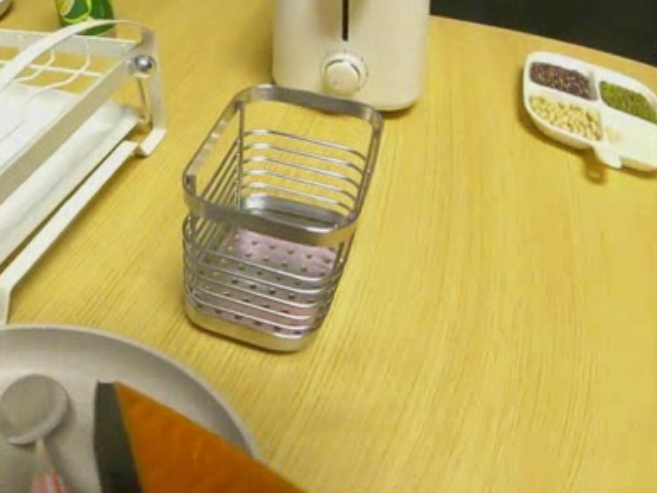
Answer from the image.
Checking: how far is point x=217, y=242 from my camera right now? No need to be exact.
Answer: 24cm
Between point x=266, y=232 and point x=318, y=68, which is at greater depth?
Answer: point x=318, y=68
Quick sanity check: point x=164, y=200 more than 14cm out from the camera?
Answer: yes
